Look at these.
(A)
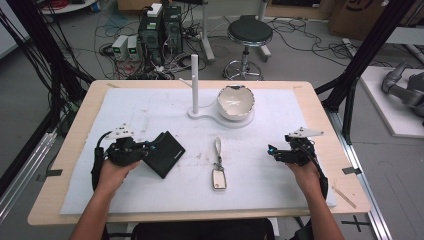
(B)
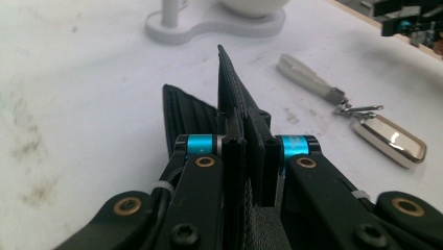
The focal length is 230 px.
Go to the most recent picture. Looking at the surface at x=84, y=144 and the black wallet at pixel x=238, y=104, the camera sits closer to the black wallet at pixel x=238, y=104.
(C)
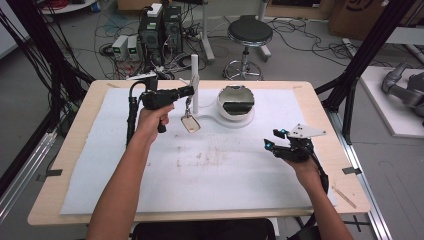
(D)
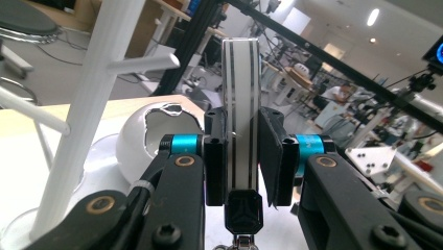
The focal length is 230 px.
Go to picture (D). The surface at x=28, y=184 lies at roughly 0.240 m from the camera.
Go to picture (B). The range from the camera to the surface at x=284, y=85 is 0.272 m.
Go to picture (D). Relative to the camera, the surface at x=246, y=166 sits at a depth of 0.107 m.
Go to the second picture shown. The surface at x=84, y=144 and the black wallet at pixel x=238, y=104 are 0.127 m apart.
